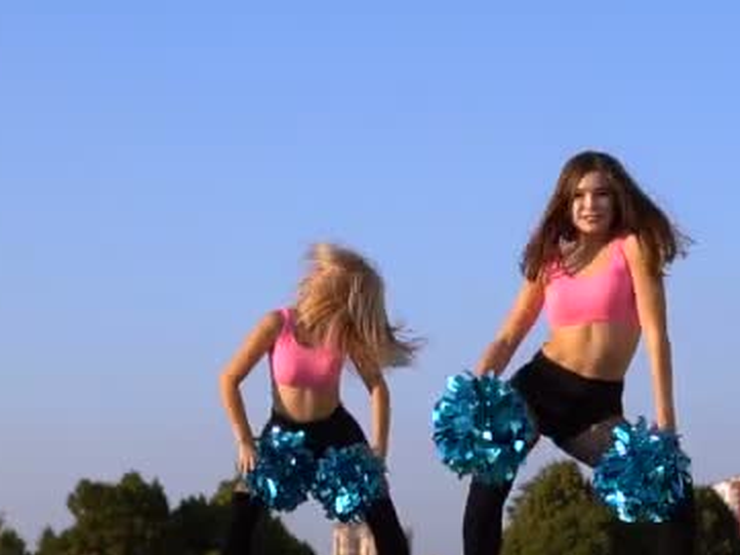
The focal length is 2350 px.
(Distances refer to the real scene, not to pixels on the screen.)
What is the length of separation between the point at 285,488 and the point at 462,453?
2022 mm

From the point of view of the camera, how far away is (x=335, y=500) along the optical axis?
12.5m

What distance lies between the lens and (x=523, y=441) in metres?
10.6

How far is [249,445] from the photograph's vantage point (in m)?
12.7

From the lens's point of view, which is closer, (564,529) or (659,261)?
(659,261)

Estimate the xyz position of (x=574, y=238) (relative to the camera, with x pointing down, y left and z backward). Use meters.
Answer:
(-0.19, -0.98, -11.20)

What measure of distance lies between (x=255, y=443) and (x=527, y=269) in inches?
88.1

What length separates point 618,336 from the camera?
10.7 m

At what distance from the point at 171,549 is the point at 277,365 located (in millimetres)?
38172

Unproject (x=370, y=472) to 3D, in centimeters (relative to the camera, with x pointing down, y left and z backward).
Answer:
(104, 0, -1252)

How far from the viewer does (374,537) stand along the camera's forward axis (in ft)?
41.1

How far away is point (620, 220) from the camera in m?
11.1

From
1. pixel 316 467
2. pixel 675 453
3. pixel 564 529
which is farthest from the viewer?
pixel 564 529

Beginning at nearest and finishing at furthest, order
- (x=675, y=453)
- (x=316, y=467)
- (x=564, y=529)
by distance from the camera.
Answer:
(x=675, y=453)
(x=316, y=467)
(x=564, y=529)

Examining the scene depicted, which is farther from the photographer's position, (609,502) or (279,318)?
(279,318)

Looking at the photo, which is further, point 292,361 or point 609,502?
point 292,361

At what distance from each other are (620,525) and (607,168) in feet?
118

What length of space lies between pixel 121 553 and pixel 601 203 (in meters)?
40.3

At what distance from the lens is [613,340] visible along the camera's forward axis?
421 inches

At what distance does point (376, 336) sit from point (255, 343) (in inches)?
26.6

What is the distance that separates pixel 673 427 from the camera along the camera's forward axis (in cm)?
1058

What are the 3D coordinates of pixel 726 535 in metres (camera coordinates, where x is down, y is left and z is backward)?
(5.24, -7.24, -47.46)

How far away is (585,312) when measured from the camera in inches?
424
